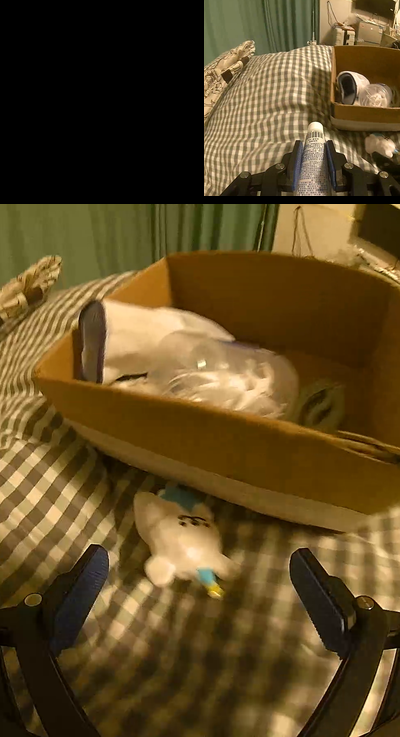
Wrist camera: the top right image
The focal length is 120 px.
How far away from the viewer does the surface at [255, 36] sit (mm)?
1452
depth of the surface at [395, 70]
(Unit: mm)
259
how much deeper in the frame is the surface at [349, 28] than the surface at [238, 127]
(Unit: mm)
1039
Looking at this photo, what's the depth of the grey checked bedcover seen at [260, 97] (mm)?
284
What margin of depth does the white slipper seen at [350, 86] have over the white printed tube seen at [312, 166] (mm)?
97
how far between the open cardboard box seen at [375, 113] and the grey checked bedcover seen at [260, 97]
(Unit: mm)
252
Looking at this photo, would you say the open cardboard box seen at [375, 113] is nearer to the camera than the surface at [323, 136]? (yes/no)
No.
